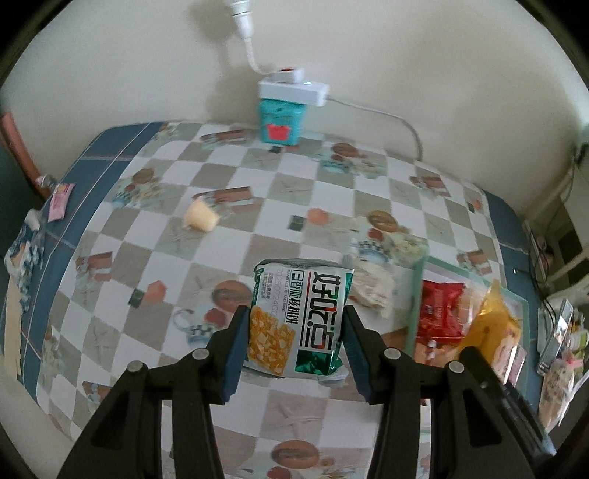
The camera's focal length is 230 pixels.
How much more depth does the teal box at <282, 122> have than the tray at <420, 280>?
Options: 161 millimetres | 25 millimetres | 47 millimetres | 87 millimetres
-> 87 millimetres
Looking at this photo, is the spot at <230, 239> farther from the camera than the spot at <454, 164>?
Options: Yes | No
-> No
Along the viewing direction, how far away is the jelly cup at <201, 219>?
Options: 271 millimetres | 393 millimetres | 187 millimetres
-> 271 millimetres
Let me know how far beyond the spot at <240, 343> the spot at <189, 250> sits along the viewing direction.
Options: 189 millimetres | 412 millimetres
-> 189 millimetres
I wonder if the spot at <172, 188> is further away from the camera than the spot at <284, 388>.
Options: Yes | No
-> Yes
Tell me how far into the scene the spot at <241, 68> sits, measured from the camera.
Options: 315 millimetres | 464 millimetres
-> 315 millimetres
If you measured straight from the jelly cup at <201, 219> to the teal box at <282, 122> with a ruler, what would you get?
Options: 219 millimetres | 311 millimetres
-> 219 millimetres
